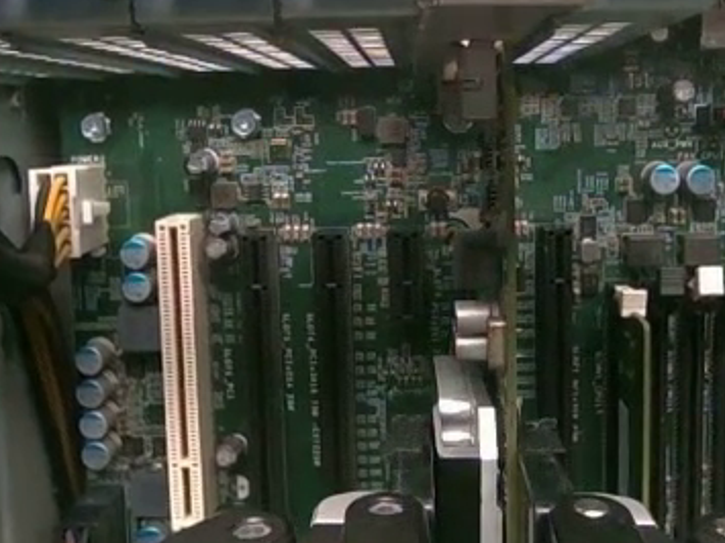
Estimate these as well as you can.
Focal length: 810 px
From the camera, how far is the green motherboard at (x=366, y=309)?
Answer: approximately 22.9 centimeters
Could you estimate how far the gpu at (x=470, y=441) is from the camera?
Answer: approximately 14.5 centimeters
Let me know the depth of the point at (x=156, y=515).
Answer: approximately 24.0 centimeters
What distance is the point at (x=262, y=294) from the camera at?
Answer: approximately 22.7 centimeters
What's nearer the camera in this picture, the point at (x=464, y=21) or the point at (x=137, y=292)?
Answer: the point at (x=464, y=21)
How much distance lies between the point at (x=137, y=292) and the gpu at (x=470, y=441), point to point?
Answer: approximately 11.7 centimeters
